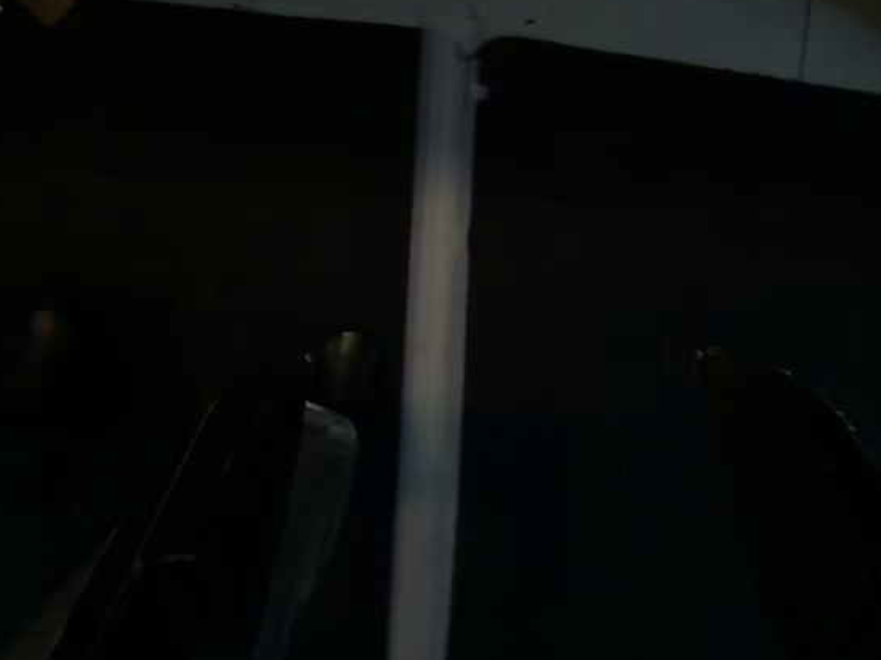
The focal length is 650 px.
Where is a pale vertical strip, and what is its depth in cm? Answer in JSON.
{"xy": [433, 332], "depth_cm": 68.1}
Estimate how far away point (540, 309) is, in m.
0.689
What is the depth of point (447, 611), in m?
0.696
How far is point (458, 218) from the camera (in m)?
0.681
